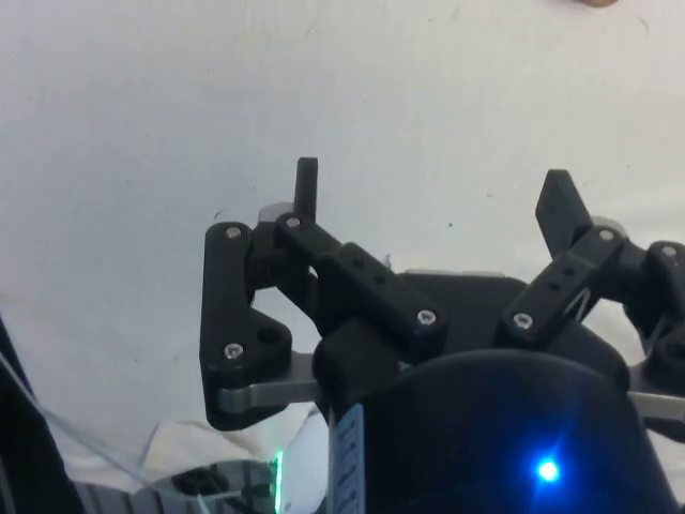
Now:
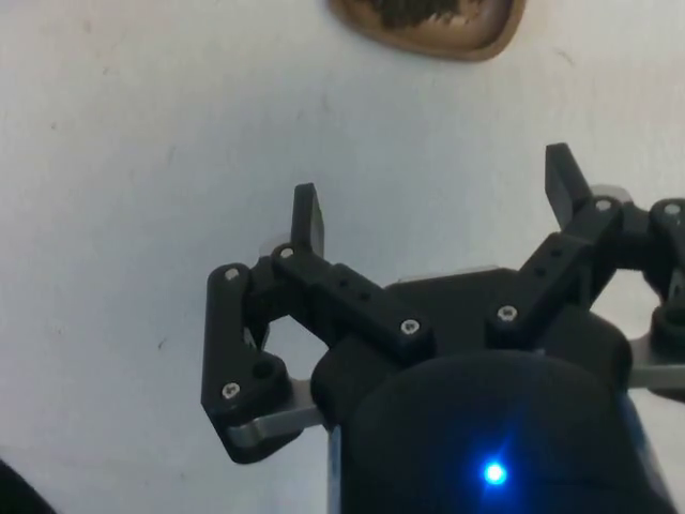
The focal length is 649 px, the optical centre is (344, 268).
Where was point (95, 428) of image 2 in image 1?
[113, 294]
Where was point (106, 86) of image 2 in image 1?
out of view
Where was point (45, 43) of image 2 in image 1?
out of view
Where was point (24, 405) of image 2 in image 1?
[51, 255]
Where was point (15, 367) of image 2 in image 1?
[63, 212]
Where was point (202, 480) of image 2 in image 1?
[193, 367]
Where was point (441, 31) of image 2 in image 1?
out of view
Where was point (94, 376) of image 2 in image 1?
[138, 236]
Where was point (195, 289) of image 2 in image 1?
[272, 166]
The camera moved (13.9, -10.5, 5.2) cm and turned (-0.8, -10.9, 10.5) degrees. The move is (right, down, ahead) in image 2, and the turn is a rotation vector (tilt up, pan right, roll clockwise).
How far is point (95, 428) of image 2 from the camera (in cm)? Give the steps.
In image 1: (113, 294)
Lens distortion: small
Without the rotation = (113, 294) rotated by (0.8, 10.9, -10.5) degrees = (252, 313)
Disparity in x = 252 - 95 = 157 px
Pixels from centre = 252 - 344 = -92 px
Depth = (focal length · move right - pixels from centre · move ahead) / disparity = (649 · 13.9 - (-92) · 5.2) / 157 = (9021.1 - (-478.4)) / 157 = 9499.5 / 157 = 60.5 cm
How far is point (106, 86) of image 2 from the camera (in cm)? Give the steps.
In image 1: out of view, so can't triangulate
Estimated depth ≈ 37.5 cm
